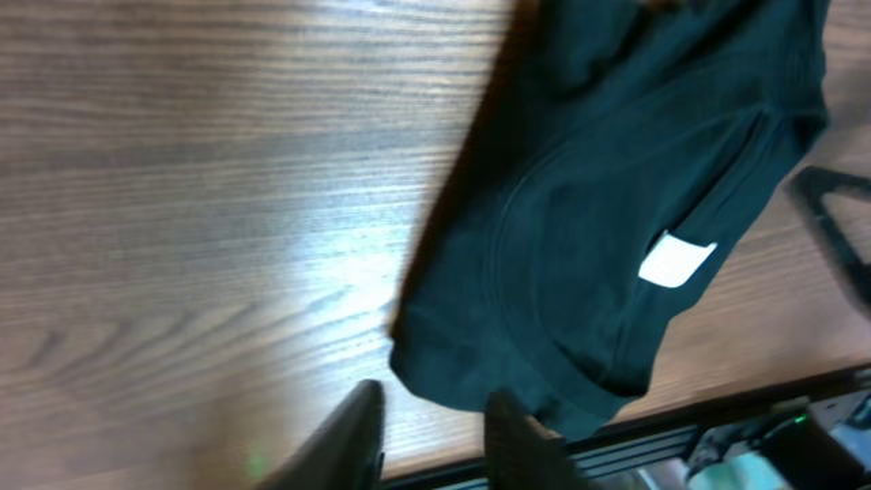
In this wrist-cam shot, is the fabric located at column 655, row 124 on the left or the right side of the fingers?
Right.
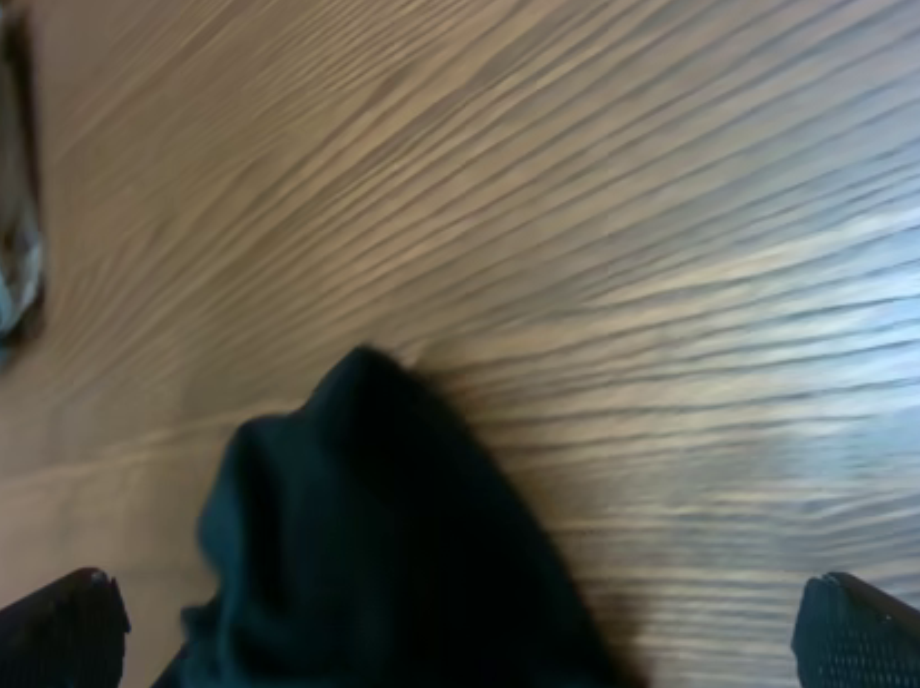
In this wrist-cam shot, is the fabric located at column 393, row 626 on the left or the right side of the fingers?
Left.
